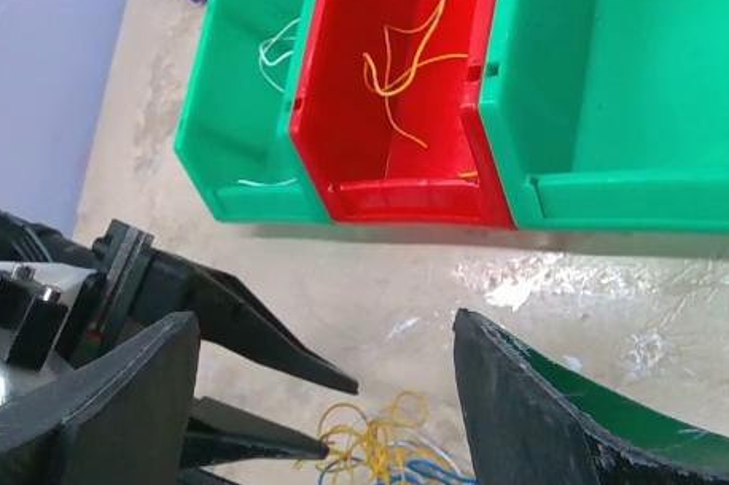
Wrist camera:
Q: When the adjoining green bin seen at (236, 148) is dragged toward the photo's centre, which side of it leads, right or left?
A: right
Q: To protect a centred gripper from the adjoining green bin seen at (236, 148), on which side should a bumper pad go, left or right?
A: left
